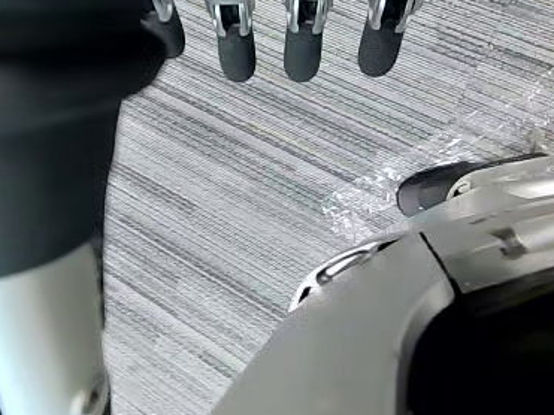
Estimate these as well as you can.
Checking: how far is the surface at (38, 115) from the surface at (230, 217)? Roughly is fine. Tell me briefly.
Answer:
Around 0.61 meters.
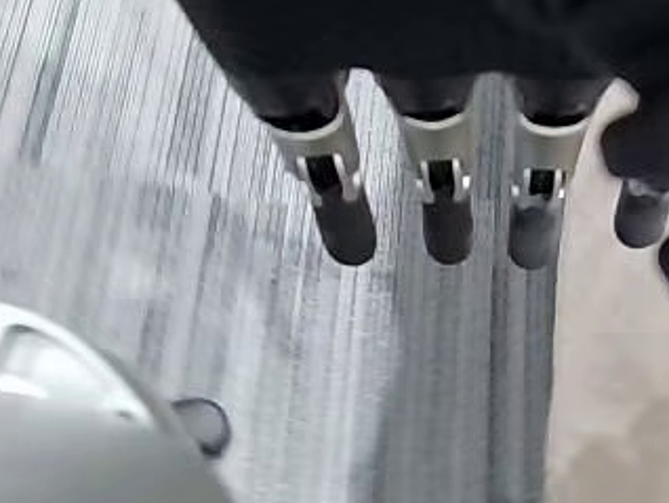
Checking: how far is the surface at (449, 377) from the surface at (655, 129)? Roughly is fine. Tell me briefly.
Answer:
Around 0.56 meters.
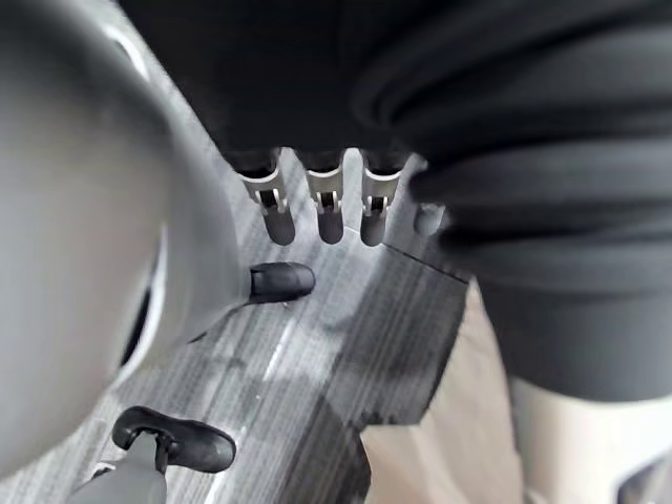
Checking: how far is the surface at (71, 414) from the surface at (303, 83)? Roughly is fine. Tell me briefly.
Answer:
Around 0.14 meters.
